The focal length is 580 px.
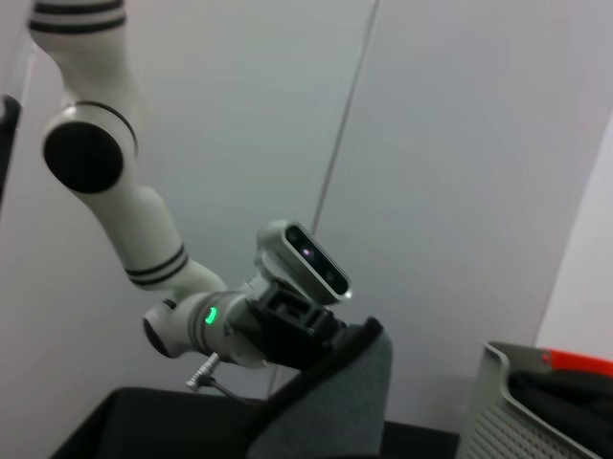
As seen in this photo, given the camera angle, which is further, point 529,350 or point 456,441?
point 456,441

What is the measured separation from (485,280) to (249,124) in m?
0.410

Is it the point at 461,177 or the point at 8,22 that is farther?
the point at 461,177

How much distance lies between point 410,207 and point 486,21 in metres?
0.272

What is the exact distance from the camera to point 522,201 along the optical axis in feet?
2.783

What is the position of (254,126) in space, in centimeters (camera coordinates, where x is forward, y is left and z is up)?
(74.1, 7.5, 13.4)

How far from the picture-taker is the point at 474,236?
0.838 meters

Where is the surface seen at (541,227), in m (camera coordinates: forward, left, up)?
(0.864, -0.338, 0.006)

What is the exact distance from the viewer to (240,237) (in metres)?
0.760

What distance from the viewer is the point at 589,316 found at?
819 millimetres

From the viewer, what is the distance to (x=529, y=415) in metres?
0.561

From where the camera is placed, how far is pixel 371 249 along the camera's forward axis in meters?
0.803

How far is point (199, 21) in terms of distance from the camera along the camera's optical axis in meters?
0.709

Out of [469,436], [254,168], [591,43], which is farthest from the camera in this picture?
[591,43]

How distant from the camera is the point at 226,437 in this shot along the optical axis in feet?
2.258

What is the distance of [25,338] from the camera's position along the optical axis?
0.725 m

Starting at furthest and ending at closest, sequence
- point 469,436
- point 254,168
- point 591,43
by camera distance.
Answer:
point 591,43 > point 254,168 > point 469,436

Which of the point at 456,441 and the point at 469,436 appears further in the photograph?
the point at 456,441

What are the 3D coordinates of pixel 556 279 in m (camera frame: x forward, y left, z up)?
(0.884, -0.369, -0.073)

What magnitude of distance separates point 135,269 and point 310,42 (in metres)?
0.389

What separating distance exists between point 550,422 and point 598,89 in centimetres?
54.0

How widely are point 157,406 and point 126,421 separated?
5.3 centimetres

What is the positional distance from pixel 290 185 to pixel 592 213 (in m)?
0.446
